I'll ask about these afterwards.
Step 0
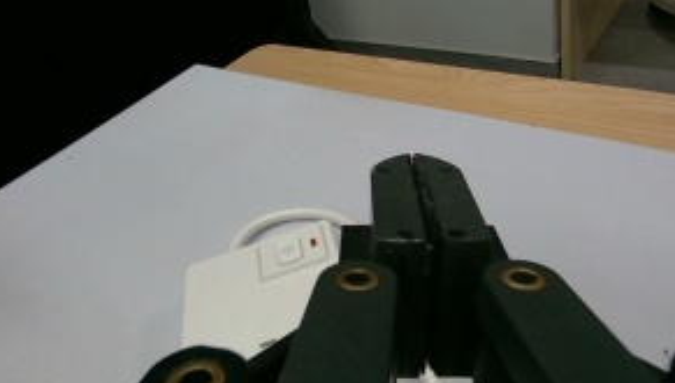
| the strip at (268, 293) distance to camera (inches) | 10.2 |
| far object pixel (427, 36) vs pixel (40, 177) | pixel (427, 36) |
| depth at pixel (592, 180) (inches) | 11.5 |
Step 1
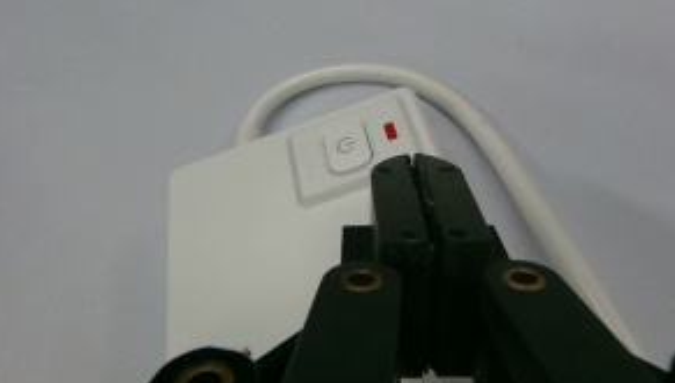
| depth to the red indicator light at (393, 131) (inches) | 5.8 |
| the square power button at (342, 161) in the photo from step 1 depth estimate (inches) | 5.7 |
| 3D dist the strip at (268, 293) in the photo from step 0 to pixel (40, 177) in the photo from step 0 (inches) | 12.9 |
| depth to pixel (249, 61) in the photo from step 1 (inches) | 8.9 |
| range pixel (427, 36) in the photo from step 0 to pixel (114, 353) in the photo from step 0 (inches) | 57.6 |
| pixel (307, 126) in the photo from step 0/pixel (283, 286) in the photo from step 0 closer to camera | pixel (283, 286) in the photo from step 0 |
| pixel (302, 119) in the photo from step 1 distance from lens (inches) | 7.7 |
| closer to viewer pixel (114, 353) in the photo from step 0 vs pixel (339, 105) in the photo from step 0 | pixel (114, 353) in the photo from step 0 |
